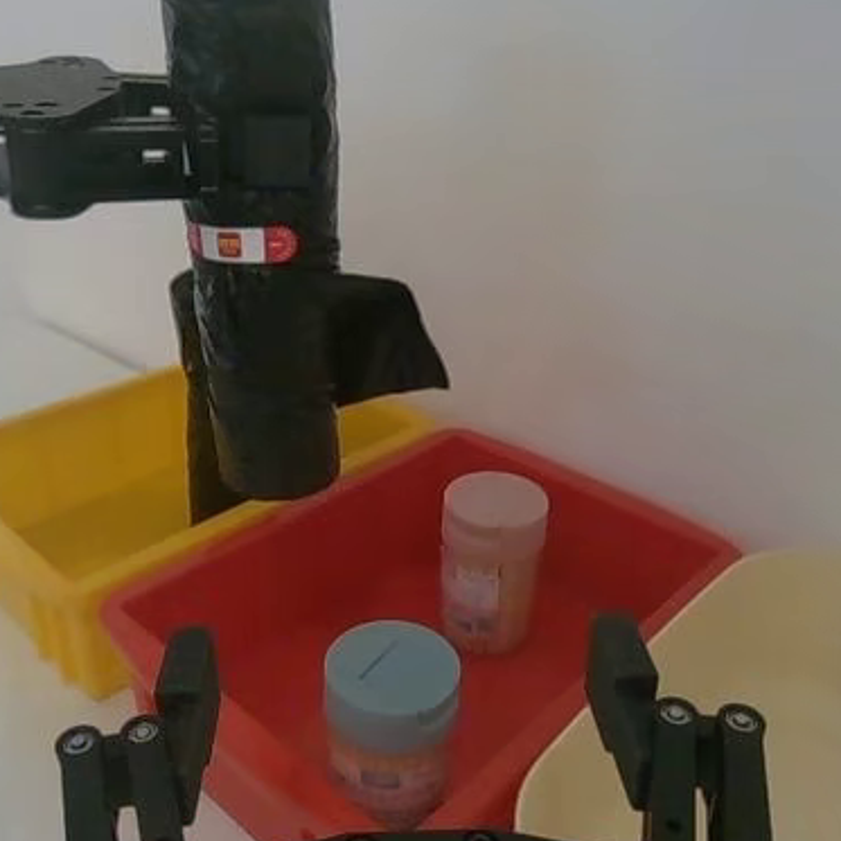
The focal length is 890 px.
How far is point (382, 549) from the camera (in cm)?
48.2
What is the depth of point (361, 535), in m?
0.467
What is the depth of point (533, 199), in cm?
45.0
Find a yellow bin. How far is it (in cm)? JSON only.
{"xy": [59, 499], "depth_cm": 53.8}
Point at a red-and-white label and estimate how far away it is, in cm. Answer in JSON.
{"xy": [215, 242], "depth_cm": 26.4}
